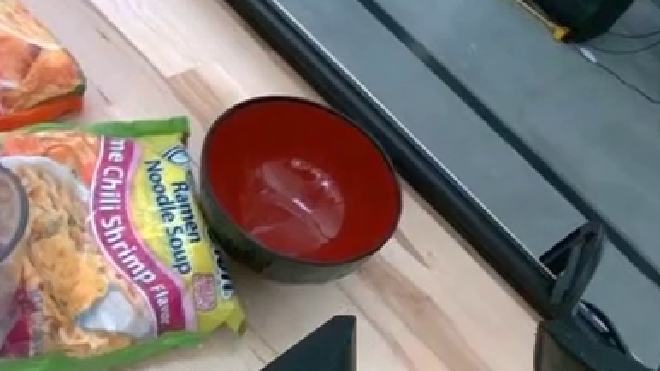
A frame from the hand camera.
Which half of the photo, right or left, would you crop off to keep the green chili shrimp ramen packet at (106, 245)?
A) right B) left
A
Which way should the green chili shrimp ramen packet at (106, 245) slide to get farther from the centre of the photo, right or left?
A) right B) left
B
